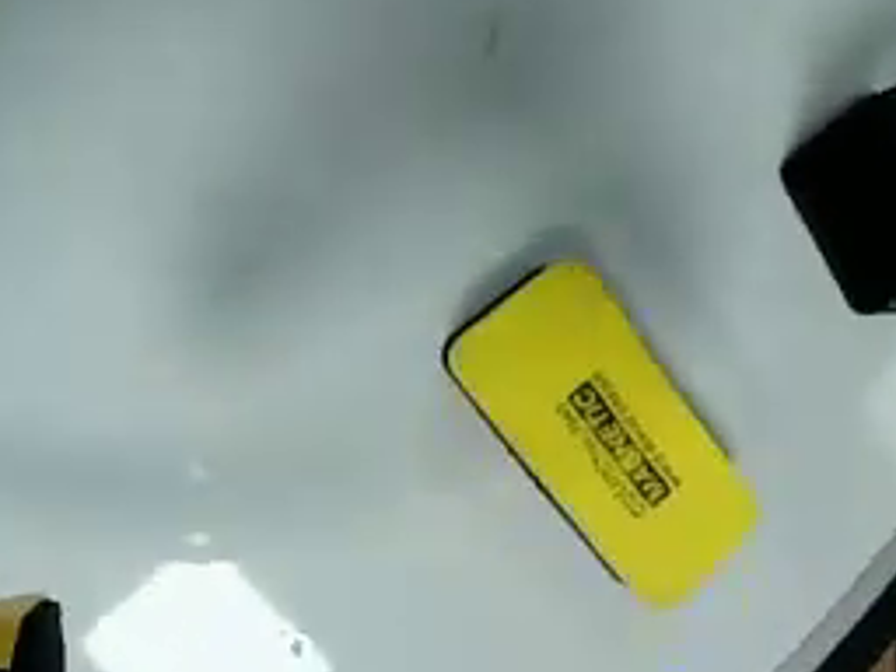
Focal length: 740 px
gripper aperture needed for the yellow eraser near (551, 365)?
~5.0 cm

